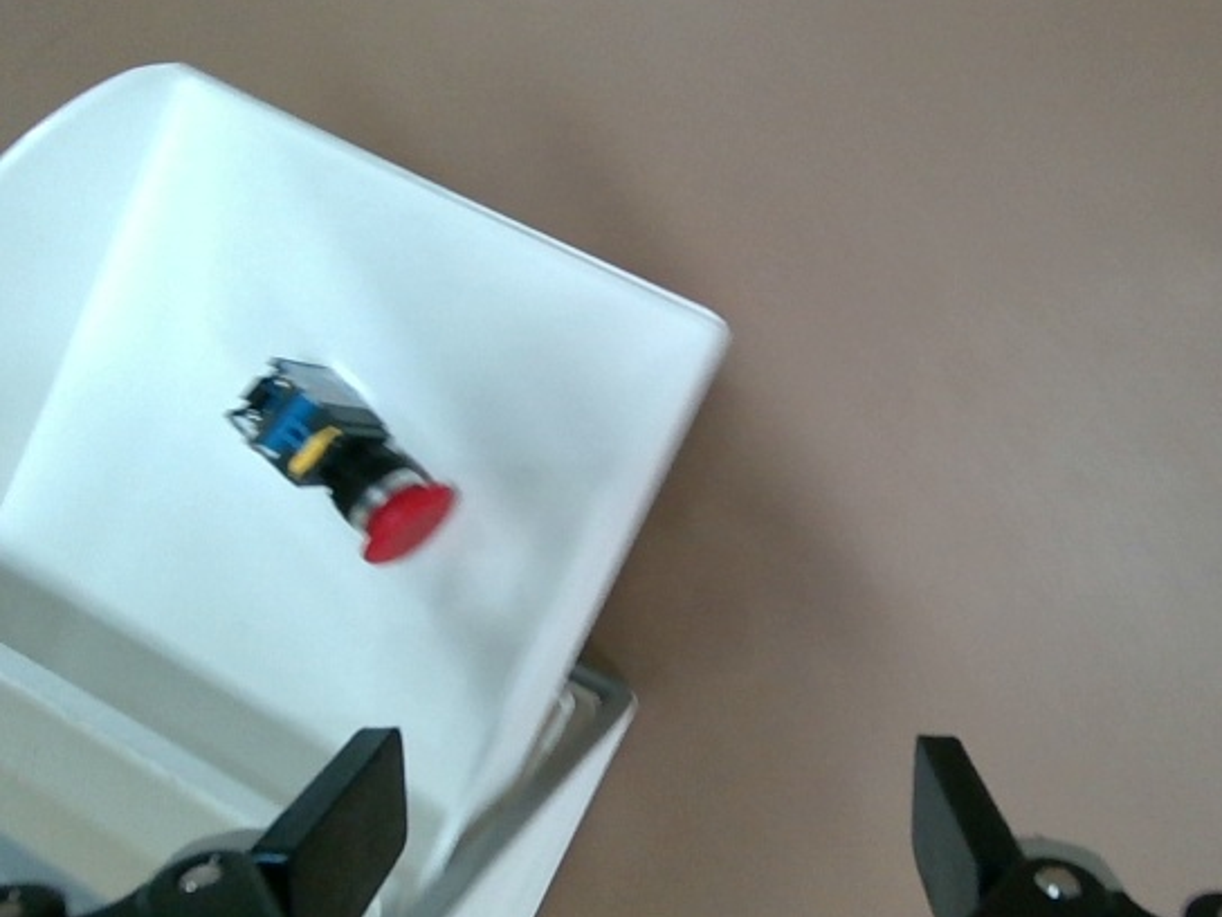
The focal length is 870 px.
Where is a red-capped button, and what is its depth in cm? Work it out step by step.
Location: (400, 524)
Endpoints: (365, 555), (448, 486)
Apparent size = sqrt((448 - 365)^2 + (555 - 486)^2) = 108 px
Physical size: about 3.7 cm
Depth = focal length * physical size / apparent size = 870 * 3.7 / 108 = 29.8 cm
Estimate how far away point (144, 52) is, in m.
0.53
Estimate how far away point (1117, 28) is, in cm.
41.9
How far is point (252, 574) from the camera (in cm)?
34.1
